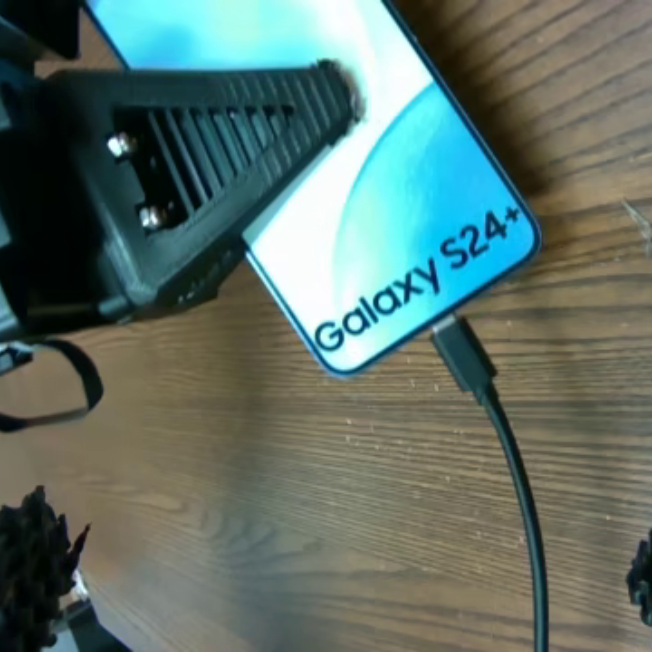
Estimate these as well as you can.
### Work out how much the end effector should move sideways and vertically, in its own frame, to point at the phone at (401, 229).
right by 0.8 centimetres, up by 2.7 centimetres

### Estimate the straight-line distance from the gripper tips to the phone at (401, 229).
about 9.3 centimetres

